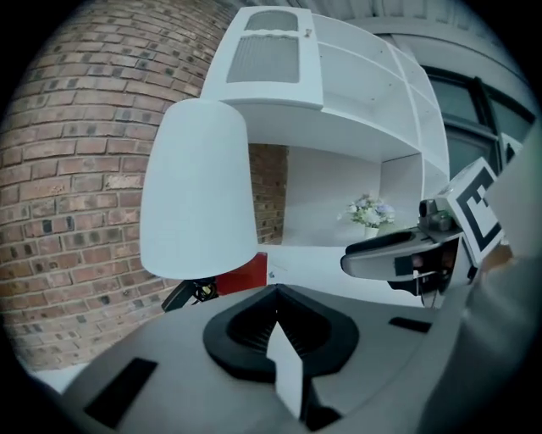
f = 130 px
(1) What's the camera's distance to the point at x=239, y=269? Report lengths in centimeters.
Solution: ~39.0 centimeters
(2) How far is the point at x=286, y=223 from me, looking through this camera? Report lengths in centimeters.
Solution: ~108.4 centimeters
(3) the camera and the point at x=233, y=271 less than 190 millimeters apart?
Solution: nope
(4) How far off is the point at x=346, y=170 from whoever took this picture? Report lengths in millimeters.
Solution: ~785 millimeters
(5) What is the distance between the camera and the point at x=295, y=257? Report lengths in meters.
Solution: ~0.528 meters
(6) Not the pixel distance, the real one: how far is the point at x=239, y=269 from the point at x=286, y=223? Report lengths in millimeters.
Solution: ~741 millimeters
